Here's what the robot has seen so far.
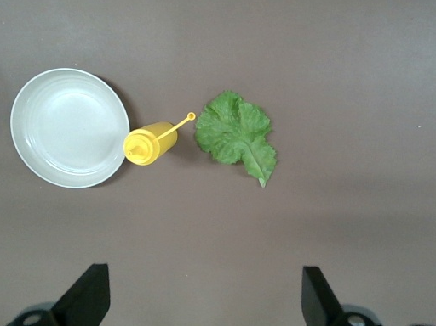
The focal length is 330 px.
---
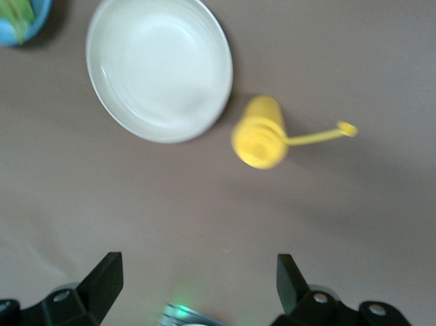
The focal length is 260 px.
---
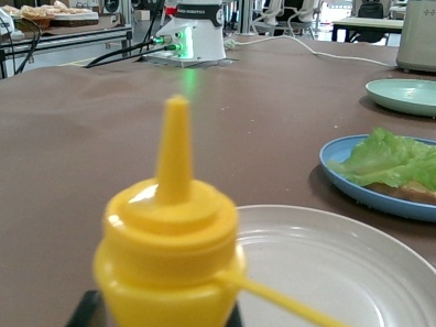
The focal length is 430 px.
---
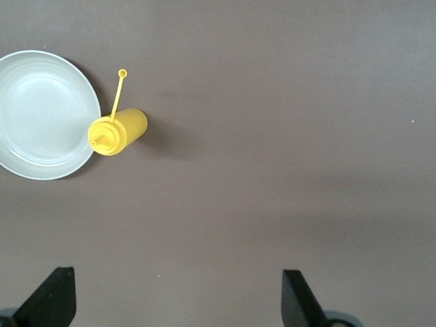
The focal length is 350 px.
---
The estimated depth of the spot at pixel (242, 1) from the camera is 51.1 centimeters.
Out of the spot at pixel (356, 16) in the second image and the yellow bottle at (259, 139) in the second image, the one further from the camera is the spot at pixel (356, 16) in the second image.
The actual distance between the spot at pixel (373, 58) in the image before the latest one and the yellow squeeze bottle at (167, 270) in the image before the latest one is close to 134.0 centimeters.
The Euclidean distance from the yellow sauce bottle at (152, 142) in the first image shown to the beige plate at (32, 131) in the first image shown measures 27.5 centimeters.
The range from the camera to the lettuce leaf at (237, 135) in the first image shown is 54.5 centimeters.
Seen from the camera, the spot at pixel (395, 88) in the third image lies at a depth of 85.7 centimeters.
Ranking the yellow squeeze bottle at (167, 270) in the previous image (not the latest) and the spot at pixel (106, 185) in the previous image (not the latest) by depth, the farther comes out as the spot at pixel (106, 185) in the previous image (not the latest).
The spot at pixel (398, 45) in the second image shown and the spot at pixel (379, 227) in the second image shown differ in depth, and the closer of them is the spot at pixel (398, 45) in the second image shown.
